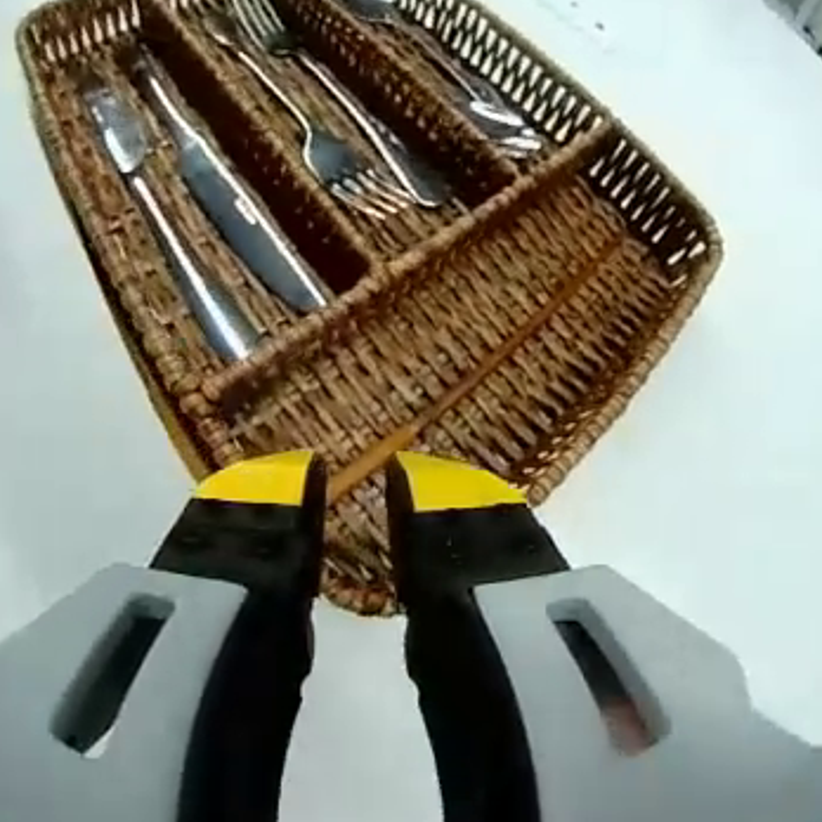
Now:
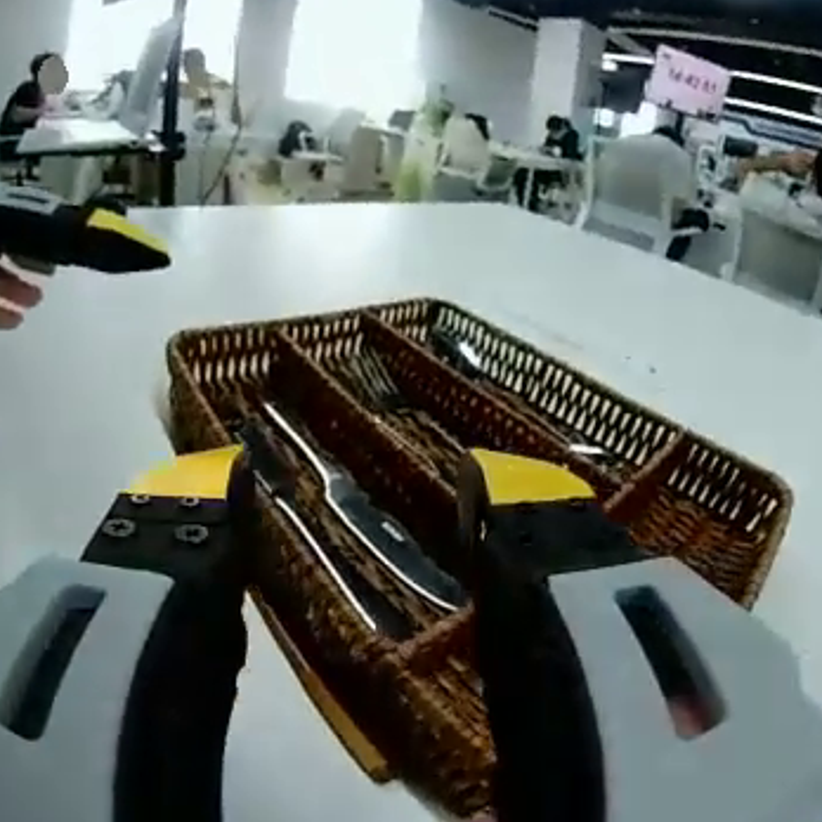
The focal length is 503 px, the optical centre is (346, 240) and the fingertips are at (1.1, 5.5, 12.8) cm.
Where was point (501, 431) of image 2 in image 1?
[391, 81]
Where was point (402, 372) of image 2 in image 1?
[289, 3]
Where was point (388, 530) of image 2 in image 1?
[241, 209]
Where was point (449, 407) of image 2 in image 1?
[337, 44]
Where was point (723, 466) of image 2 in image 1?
[652, 179]
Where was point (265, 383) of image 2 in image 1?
[138, 37]
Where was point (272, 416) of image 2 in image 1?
[141, 77]
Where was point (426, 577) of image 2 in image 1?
[277, 269]
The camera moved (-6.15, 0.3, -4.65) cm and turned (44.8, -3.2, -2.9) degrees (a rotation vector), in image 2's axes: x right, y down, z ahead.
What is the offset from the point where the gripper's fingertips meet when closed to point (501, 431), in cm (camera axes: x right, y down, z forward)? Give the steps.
In image 1: (391, 81)
Lens distortion: too large to triangulate
Depth by eye ≈ 28.8 cm
Right of the camera ≈ 9.8 cm
Down from the camera ≈ 12.0 cm
Offset = (right, down, depth) − fingertips = (9.8, 12.0, 28.8) − (1.1, 5.5, 12.8) = (8.7, 6.5, 16.0) cm
Would closing now pinch that exact spot? no
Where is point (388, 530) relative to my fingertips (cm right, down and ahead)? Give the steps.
In image 1: (241, 209)
Lens distortion: significant, but it mostly cancels in the depth
Corrected for the turn = (241, 209) rotated by (-44.8, 3.2, 2.9) degrees = (233, 671)
Shift in x = 233 − 388 = -155 px
Pixels from centre = 233 − 346 = -113 px
Depth = (focal length × move right − pixels from centre × move ahead) ÷ shift = (503 × (-6.15) − (-113) × (-4.65)) ÷ (-155) = (-3093.45 − 525.45) ÷ (-155) = -3618.9 ÷ (-155) = 23.3 cm
Right of the camera ≈ 2.2 cm
Down from the camera ≈ 15.4 cm
Offset = (right, down, depth) − fingertips = (2.2, 15.4, 23.3) − (1.1, 5.5, 12.8) = (1.1, 9.9, 10.5) cm
Would closing now pinch that exact spot? no
